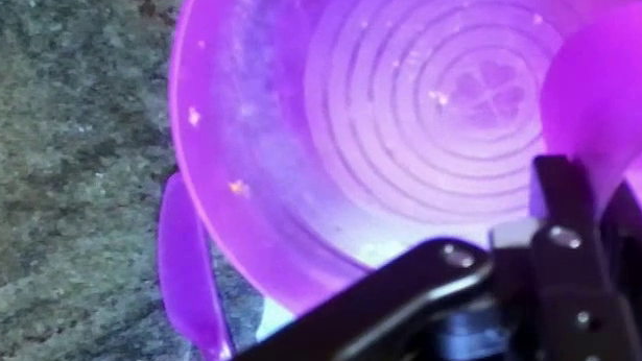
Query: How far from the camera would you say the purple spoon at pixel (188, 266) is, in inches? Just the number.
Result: 12.8
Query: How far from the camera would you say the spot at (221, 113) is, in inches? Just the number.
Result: 9.0
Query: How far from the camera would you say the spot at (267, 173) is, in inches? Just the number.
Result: 9.6
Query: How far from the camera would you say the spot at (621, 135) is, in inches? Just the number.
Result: 5.7
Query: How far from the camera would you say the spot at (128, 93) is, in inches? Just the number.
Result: 11.5
